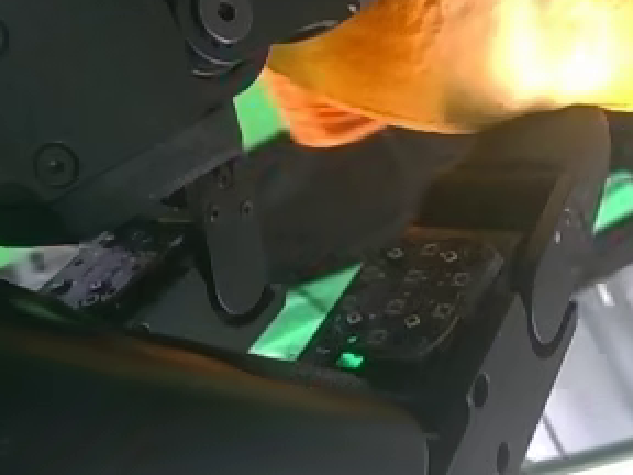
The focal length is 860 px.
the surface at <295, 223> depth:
3.2 feet
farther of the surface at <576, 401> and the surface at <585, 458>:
the surface at <576, 401>
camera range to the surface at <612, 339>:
5.4 feet
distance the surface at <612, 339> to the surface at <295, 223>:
3.1 feet
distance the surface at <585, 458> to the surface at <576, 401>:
1.4 feet
